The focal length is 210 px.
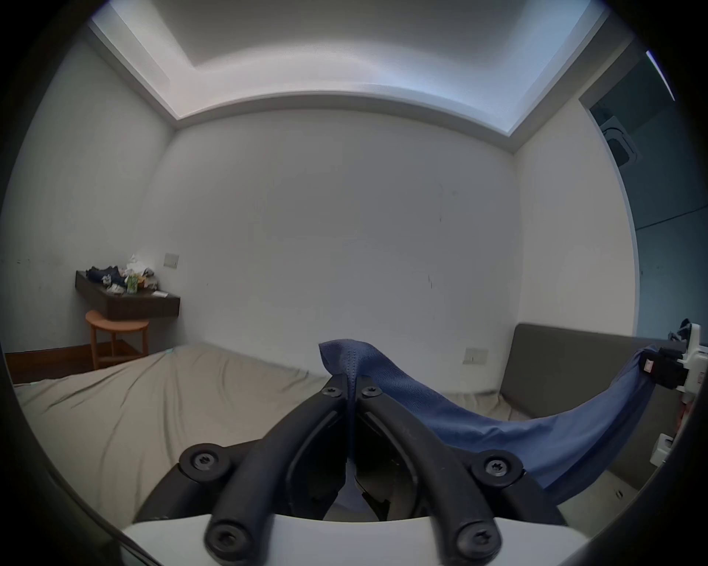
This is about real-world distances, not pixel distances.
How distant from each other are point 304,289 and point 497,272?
3.916 feet

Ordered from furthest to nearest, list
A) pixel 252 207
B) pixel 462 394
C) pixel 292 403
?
1. pixel 252 207
2. pixel 462 394
3. pixel 292 403

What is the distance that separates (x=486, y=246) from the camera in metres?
1.144

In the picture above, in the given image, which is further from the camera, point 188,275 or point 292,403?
point 188,275

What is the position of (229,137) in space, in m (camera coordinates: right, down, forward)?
(-1.012, -1.188, 1.235)

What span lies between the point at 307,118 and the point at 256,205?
0.786 m

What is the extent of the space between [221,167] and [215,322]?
113.3 centimetres

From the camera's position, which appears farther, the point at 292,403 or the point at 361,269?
the point at 361,269

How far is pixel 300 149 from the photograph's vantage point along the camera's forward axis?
1208 mm

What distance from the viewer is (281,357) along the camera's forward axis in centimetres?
113.7

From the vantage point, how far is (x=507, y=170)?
3.866 feet

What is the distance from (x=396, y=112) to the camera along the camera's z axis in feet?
3.900

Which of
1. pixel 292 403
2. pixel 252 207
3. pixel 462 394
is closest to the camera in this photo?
pixel 292 403

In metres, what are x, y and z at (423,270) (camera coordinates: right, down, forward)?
(0.391, -0.079, 1.146)

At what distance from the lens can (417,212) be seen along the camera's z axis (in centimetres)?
116.7

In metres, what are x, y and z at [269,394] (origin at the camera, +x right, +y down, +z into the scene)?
(-0.369, 0.482, 0.785)

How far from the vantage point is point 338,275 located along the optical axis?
1.154 m

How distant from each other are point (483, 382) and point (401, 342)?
65.1 centimetres

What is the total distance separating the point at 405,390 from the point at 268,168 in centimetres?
150.2

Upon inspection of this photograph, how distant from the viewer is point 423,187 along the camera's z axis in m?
1.177

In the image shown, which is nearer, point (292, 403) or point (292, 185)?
point (292, 403)

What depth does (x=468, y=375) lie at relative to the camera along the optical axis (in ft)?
3.616

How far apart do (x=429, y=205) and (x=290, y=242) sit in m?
0.865
